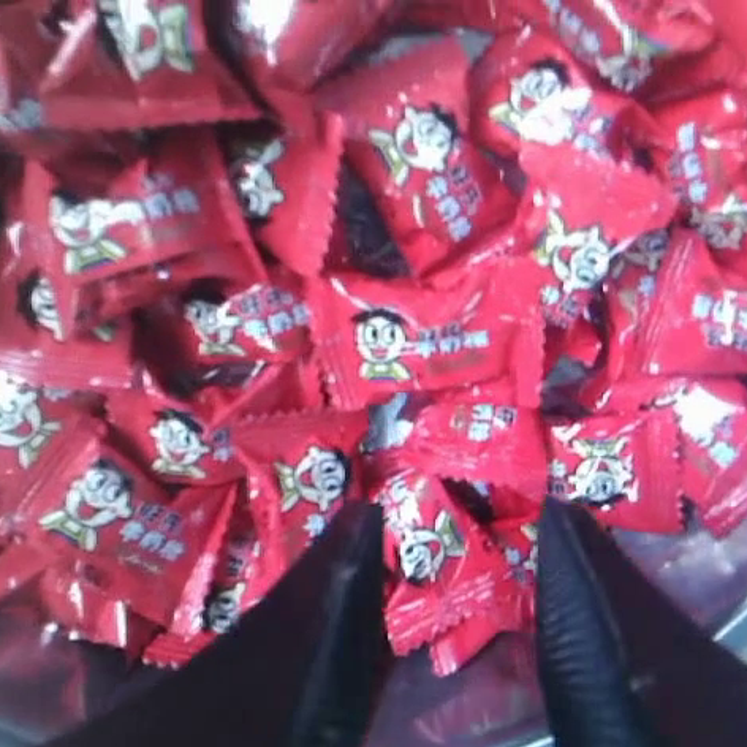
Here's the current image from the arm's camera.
my fingertips and the wide shiny steel bowl at <32, 687>, less than 7 cm apart? Reply YES or NO.
NO
